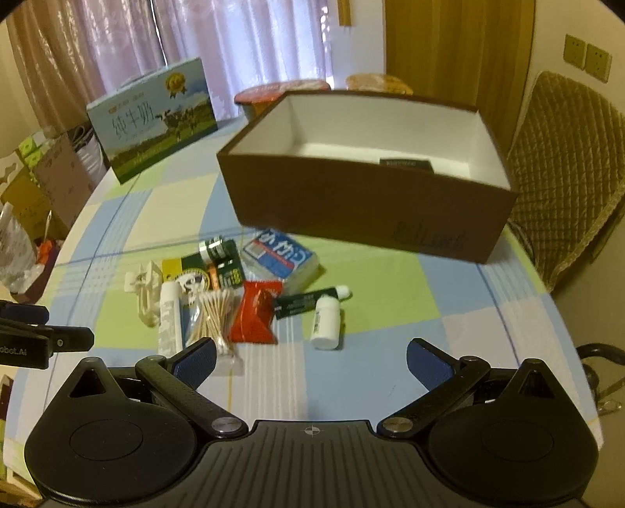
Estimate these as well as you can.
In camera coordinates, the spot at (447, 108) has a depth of 15 in.
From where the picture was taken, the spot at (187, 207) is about 17 in away.
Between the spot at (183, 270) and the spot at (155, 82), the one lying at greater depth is the spot at (155, 82).
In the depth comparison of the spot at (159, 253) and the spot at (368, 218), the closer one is the spot at (368, 218).
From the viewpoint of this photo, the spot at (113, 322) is 12 in away.
